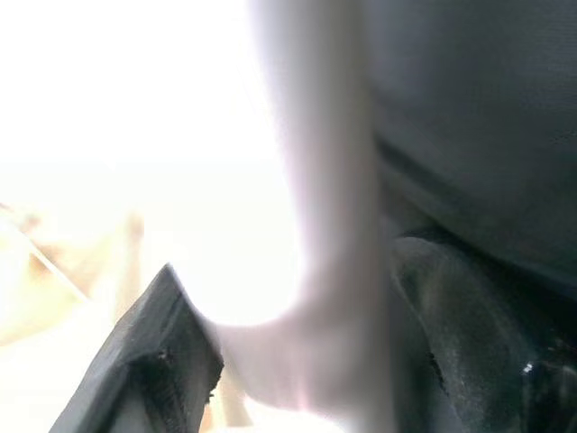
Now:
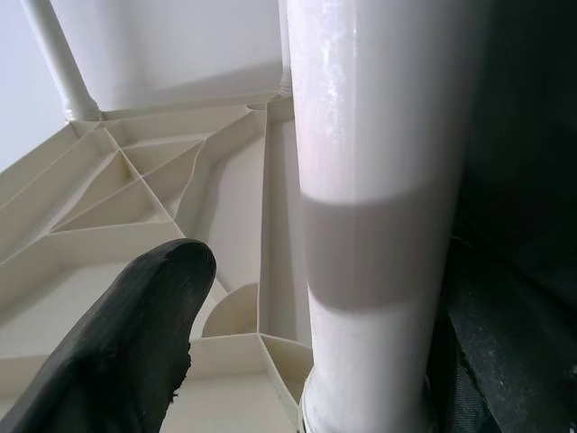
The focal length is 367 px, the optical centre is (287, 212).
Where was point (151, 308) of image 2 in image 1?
on the gripper
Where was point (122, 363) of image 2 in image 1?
on the gripper
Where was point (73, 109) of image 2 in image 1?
out of view
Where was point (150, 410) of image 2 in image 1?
on the gripper
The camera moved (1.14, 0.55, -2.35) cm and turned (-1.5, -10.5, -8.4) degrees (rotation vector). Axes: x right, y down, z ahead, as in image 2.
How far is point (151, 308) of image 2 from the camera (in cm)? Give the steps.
Match in image 1: it moves with the camera, so can't triangulate
Depth by eye: about 6.7 cm
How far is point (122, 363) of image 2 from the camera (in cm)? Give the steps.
Match in image 1: it moves with the camera, so can't triangulate
Depth by eye: about 5.8 cm
